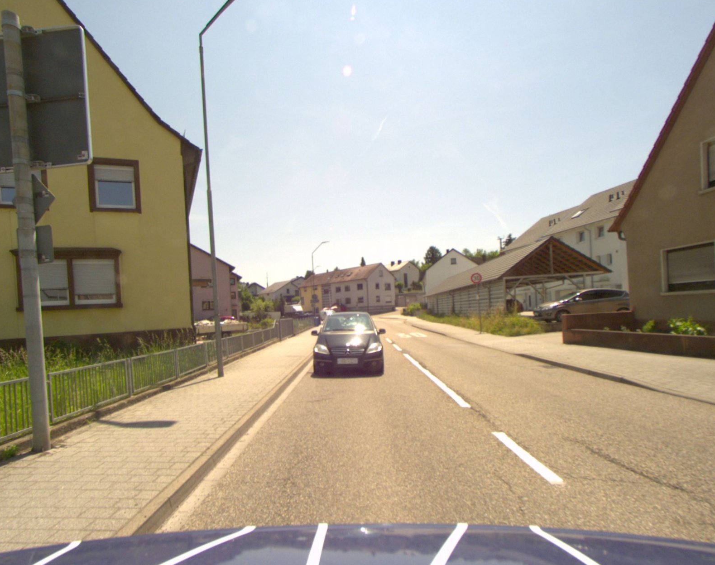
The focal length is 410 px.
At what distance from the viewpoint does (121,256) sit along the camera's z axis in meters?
11.8

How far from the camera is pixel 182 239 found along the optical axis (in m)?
12.6

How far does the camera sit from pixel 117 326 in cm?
1159

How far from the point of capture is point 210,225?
31.5ft

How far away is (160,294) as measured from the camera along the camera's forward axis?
1217 centimetres

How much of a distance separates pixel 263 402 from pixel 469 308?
28.4 meters

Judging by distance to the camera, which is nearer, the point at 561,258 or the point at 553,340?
the point at 553,340

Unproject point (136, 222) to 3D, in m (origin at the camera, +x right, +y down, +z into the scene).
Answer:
(-6.69, -1.77, 12.03)

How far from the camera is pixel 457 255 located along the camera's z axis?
6498cm

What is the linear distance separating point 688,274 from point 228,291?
46667mm

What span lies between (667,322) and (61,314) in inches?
714

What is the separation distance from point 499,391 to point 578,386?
1677 mm

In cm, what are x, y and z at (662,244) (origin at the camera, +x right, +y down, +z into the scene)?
(942, -110, 1392)

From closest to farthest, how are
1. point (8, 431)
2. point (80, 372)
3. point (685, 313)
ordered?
1. point (8, 431)
2. point (80, 372)
3. point (685, 313)

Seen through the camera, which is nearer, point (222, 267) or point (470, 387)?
point (470, 387)

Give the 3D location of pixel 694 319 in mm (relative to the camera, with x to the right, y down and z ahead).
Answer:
(9669, 1139, 12763)

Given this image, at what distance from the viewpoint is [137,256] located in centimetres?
1197

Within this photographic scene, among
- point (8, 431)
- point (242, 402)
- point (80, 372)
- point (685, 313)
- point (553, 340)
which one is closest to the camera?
point (8, 431)

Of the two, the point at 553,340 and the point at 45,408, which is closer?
the point at 45,408

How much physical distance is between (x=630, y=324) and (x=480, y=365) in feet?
21.1

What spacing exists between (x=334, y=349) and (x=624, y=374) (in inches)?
255

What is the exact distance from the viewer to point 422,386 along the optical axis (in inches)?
354

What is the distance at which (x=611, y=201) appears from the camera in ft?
141
